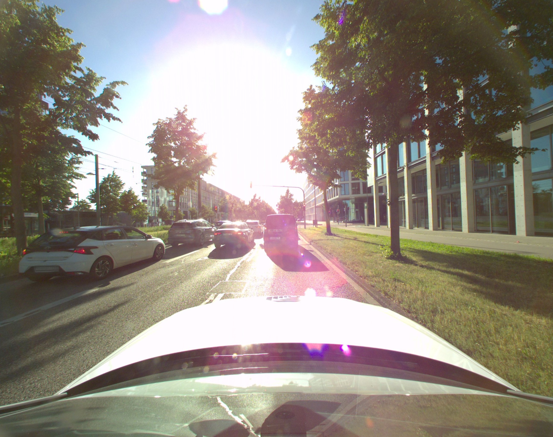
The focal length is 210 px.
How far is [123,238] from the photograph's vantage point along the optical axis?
6.49m

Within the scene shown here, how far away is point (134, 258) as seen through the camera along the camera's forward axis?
22.5ft

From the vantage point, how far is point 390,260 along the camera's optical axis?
262 inches

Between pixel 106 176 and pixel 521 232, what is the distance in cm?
5322

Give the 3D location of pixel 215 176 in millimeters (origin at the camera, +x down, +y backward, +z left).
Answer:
(-3318, -17119, 5357)

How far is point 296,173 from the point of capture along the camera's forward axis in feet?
51.8

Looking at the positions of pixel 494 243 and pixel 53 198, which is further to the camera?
pixel 53 198

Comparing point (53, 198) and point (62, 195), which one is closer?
point (53, 198)

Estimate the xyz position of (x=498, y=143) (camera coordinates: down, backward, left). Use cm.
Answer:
(-177, -503, -531)

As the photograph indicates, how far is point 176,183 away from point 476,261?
16.6m

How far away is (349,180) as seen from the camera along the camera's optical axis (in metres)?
51.9

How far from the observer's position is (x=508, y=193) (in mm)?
14991

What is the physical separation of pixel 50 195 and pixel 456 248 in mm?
27408

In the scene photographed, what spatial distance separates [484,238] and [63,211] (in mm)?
46990

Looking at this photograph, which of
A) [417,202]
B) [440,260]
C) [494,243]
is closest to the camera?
[440,260]

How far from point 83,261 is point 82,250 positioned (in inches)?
10.4

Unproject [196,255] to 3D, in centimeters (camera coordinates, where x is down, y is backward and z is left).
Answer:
(166, -910, 369)

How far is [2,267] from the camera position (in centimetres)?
580

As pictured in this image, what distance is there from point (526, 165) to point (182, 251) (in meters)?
20.2

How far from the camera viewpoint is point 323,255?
27.9 feet

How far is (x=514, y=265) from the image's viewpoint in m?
5.65

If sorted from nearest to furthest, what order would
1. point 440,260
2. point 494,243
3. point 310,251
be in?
point 440,260 → point 310,251 → point 494,243

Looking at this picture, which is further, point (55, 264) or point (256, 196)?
point (256, 196)
